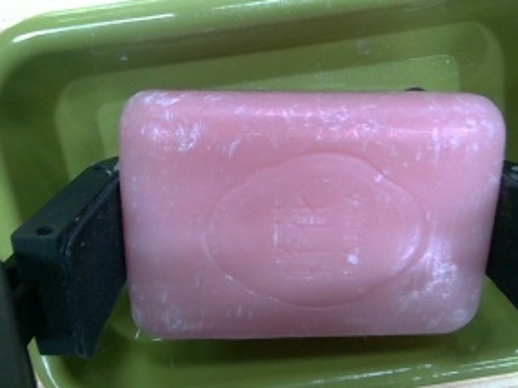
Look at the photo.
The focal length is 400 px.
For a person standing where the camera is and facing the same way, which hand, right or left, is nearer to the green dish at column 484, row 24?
right
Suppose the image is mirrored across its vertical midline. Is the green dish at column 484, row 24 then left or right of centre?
left
